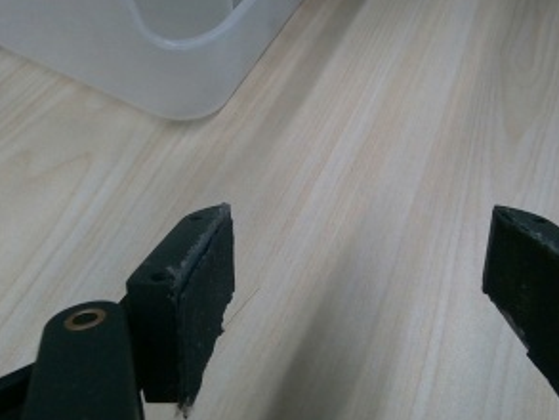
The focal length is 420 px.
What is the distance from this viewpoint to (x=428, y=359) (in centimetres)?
14.3

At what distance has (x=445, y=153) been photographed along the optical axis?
0.607ft

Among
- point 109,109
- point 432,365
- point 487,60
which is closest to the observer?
point 432,365

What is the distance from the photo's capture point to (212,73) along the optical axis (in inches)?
6.17

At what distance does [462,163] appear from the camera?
18.3 cm

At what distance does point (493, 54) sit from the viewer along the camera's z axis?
0.716 feet

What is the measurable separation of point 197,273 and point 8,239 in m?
0.12

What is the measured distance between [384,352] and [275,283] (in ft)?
0.15

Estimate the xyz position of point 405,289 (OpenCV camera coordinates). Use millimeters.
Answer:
(48, 30, 155)

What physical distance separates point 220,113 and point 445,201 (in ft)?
0.35

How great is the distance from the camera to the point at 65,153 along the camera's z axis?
177 mm

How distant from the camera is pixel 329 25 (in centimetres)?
22.2

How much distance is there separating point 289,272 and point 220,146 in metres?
0.06

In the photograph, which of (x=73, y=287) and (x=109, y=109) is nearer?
(x=73, y=287)

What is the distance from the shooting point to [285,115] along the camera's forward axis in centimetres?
19.1

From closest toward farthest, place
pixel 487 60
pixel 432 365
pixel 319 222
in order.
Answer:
1. pixel 432 365
2. pixel 319 222
3. pixel 487 60

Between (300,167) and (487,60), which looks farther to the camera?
(487,60)

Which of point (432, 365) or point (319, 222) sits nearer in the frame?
point (432, 365)

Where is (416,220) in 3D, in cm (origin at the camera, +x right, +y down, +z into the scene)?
(5.8, 0.4, 16.8)

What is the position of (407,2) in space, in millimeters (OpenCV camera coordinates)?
(75, -122, 235)

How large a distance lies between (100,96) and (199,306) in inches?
5.83

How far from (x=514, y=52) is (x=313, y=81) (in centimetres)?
12.0

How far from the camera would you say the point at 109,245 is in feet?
0.52
